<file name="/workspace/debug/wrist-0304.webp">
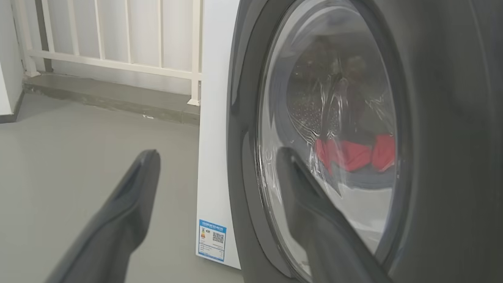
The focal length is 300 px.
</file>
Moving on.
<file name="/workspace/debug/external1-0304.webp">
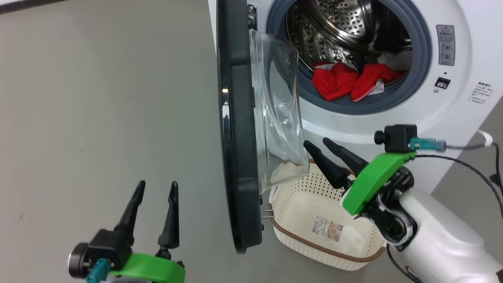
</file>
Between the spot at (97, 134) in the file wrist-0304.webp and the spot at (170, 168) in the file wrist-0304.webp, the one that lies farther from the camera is the spot at (97, 134) in the file wrist-0304.webp.
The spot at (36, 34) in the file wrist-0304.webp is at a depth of 1.38 metres.
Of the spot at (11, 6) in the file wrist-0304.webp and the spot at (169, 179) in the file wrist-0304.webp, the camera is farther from the spot at (11, 6) in the file wrist-0304.webp.
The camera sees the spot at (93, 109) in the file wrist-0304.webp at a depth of 1.46 metres.
